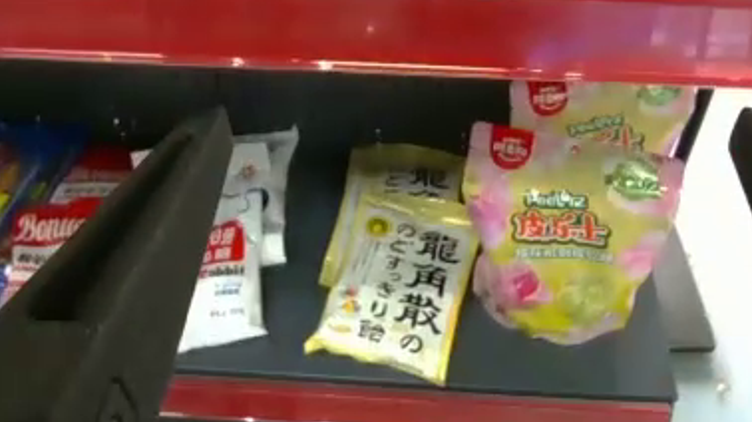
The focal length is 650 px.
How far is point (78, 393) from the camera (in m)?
0.07
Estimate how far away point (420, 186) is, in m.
0.72
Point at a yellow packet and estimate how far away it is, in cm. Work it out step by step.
Position in the image: (392, 309)
Edge pixels: (343, 267), (462, 297)
Apparent size = √((462 − 343)² + (297 − 267)²) = 123 px
Actual size ≈ 12.0 cm
Distance = focal length × actual size / apparent size = 650 × 12.0 / 123 = 63.4 cm
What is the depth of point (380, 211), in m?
0.69
